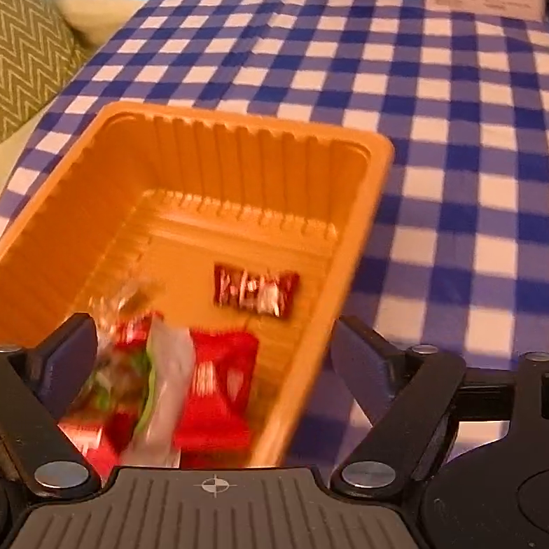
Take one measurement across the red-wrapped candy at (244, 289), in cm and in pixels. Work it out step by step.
Real size ≈ 5.0 cm
Edges: (213, 286), (293, 295)
Apparent size = √((293 − 213)² + (295 − 286)²) = 81 px
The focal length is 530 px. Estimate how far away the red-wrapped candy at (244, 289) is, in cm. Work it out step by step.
Distance = focal length × real size ÷ apparent size = 530 × 5.0 ÷ 81 = 32.7 cm
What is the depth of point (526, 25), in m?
0.453
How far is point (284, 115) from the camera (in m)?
0.432
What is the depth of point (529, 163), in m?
0.338
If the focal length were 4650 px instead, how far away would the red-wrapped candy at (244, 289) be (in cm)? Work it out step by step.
Distance = focal length × real size ÷ apparent size = 4650 × 5.0 ÷ 81 = 287.0 cm
